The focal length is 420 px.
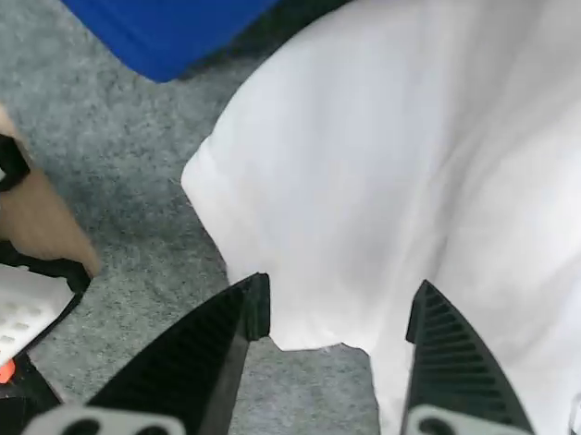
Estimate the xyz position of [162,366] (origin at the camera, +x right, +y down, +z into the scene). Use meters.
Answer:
(-0.027, 0.032, 0.090)

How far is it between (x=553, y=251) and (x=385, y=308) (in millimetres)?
68

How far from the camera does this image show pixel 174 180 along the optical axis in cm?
15.3

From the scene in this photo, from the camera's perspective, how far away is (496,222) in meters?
0.15

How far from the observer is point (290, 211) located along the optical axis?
6.21 inches

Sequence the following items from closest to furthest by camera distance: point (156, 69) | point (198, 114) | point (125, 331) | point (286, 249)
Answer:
point (156, 69) → point (198, 114) → point (286, 249) → point (125, 331)

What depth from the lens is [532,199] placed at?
0.487ft

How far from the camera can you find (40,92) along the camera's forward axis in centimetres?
13.7

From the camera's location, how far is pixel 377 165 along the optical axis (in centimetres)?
14.7

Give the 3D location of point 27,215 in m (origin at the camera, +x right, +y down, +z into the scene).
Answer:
(-0.103, -0.001, 0.166)

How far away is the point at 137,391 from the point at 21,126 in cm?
10.7

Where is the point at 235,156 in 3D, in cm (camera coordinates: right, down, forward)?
(-1.9, -2.1, 14.6)

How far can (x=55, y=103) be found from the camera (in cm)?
13.9

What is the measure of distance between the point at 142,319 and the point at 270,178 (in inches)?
3.57

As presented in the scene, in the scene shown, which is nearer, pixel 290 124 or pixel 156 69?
pixel 156 69

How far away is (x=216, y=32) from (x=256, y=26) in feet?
0.10

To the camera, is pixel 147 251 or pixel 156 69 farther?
pixel 147 251

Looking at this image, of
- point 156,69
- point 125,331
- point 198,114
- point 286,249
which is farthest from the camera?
point 125,331

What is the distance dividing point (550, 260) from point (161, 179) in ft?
0.49

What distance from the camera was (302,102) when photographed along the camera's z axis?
0.450ft

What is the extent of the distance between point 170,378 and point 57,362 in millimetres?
148

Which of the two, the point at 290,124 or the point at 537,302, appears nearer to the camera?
the point at 290,124

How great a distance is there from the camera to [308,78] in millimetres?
133
